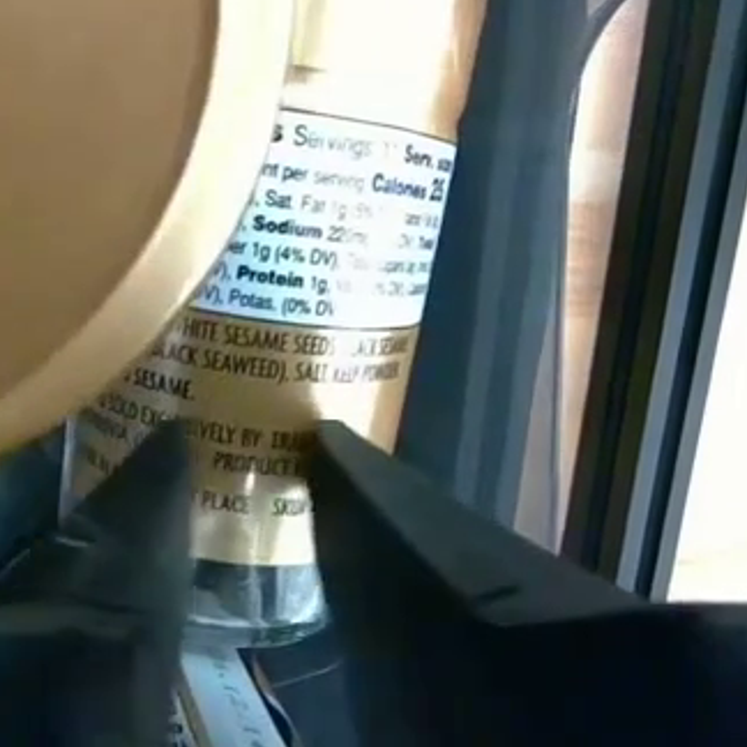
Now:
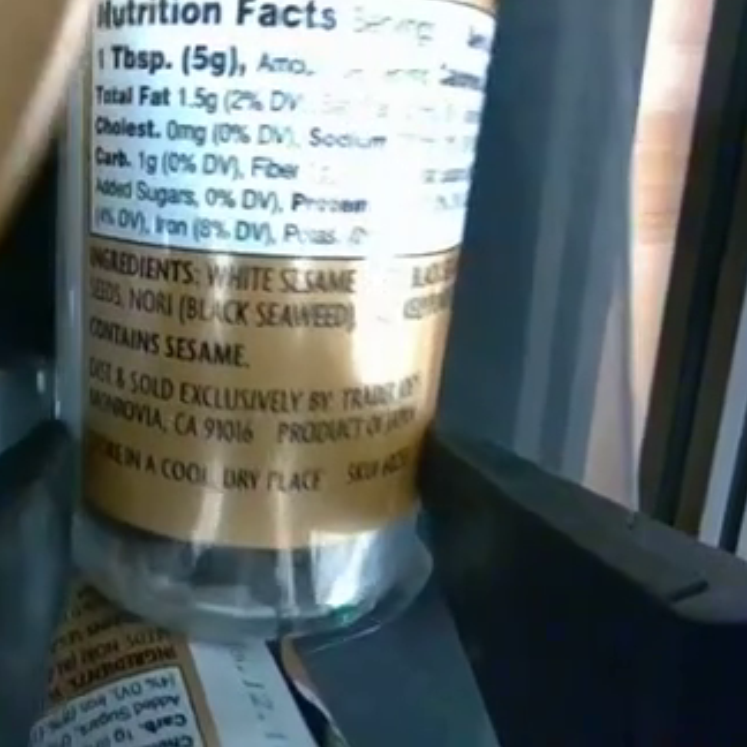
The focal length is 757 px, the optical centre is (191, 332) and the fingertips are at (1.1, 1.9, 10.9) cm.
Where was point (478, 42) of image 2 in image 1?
[439, 164]
